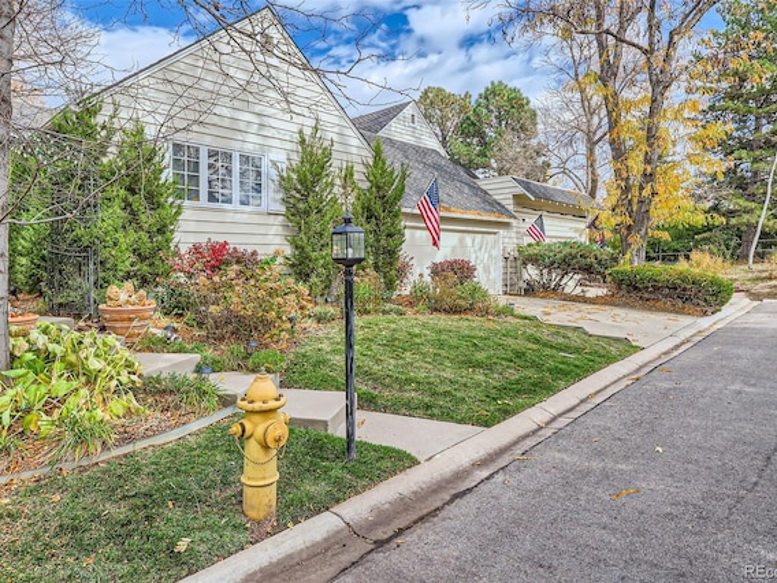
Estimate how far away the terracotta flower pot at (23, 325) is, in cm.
458.0
